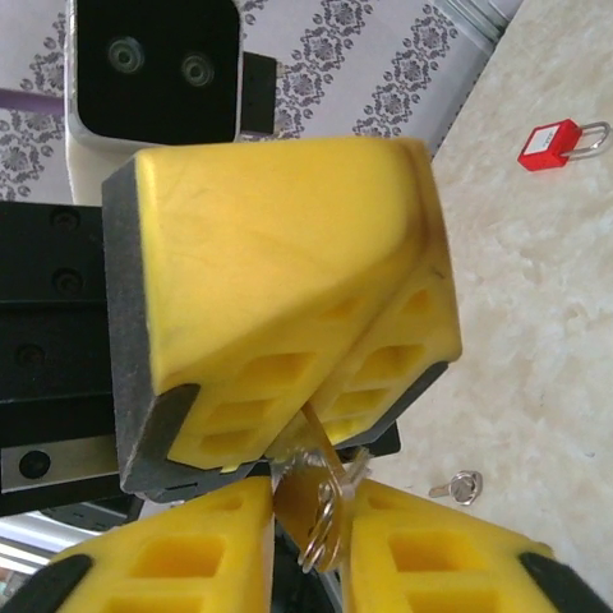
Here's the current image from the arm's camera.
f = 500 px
pointing at the brass key at [330, 479]: required horizontal and vertical move
Reply in plain English.
0.3 centimetres to the right and 1.5 centimetres up, then it's aligned.
Quick one: fingertip distance to the loose silver key at [457, 485]? Reply in plain English.
32.6 centimetres in a straight line.
Find the distance between the brass key at [330, 479] and the camera. Reply in plain English.
7.8 centimetres.
